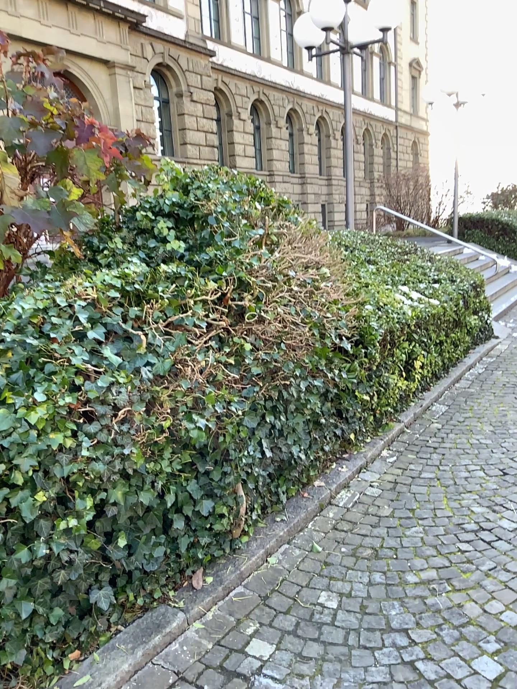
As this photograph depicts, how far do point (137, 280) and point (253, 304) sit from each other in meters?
0.76

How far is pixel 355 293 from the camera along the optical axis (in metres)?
4.35

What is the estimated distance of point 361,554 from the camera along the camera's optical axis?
2.80 m

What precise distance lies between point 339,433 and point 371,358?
2.48 ft

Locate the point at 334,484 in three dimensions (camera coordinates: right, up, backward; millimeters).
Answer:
(476, -917, -3549)

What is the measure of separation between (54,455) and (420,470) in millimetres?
2467

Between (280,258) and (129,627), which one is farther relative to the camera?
(280,258)

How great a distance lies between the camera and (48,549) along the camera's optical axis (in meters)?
2.02

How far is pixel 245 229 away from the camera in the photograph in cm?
336

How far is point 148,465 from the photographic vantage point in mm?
2363

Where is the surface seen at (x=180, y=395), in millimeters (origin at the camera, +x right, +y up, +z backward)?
(-331, -253, -2459)

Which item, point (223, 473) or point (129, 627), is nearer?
point (129, 627)

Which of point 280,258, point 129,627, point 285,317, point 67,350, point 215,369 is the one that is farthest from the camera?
point 280,258

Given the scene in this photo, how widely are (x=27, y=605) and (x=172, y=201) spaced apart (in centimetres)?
212

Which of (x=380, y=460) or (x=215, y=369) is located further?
(x=380, y=460)

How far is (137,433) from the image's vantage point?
2.27 metres

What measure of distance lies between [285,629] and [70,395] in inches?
50.8

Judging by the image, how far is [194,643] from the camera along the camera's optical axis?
2.22 metres

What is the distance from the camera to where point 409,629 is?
7.48 ft

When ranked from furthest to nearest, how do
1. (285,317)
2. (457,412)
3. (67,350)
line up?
(457,412)
(285,317)
(67,350)

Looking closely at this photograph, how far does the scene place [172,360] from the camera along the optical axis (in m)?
2.44

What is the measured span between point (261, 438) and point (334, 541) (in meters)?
0.64

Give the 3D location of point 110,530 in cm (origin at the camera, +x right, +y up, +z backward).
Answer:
(-59, -78, -231)
